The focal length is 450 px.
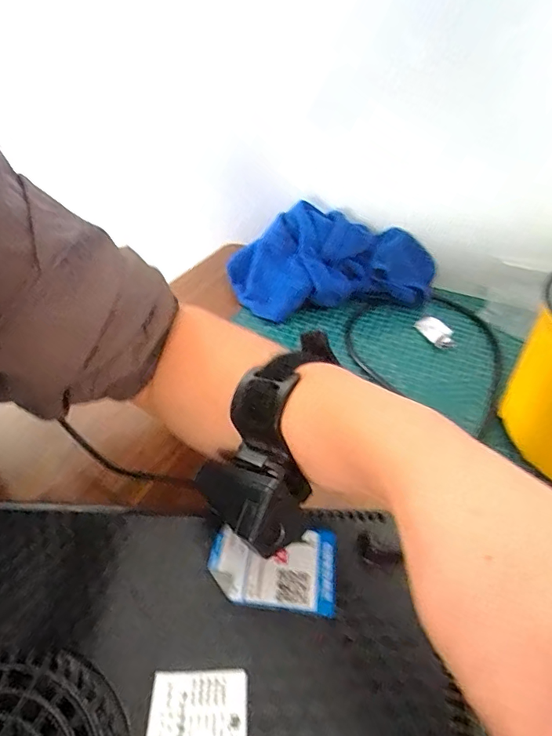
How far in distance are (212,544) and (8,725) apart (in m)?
0.110

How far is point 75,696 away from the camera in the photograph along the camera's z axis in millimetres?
198

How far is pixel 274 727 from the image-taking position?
0.225 m

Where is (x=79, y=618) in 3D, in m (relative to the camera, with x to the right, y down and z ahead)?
(-0.095, 0.121, 0.219)

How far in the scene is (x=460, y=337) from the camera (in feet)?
1.613

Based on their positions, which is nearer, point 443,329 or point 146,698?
point 146,698

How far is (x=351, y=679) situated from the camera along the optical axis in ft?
0.789

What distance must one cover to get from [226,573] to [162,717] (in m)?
0.064

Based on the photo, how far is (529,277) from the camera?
524 mm

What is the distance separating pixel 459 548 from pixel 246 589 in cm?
13.1

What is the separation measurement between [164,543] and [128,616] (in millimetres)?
39

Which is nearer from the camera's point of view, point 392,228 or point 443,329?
point 443,329

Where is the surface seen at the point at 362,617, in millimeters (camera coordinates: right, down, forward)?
(51, 145, 264)

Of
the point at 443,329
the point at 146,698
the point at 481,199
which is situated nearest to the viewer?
the point at 146,698

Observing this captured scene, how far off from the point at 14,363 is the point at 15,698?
159mm

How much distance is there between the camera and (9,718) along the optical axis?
0.189 meters

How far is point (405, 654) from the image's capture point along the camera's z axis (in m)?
0.250

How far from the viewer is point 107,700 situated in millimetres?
198

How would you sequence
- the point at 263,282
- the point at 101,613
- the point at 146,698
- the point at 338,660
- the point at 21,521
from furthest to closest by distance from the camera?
the point at 263,282, the point at 21,521, the point at 338,660, the point at 101,613, the point at 146,698

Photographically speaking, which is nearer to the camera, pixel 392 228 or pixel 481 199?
pixel 481 199

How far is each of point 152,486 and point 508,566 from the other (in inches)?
8.98

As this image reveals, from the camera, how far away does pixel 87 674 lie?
0.206 meters

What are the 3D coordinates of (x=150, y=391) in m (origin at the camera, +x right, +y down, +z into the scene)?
(-0.087, 0.016, 0.312)
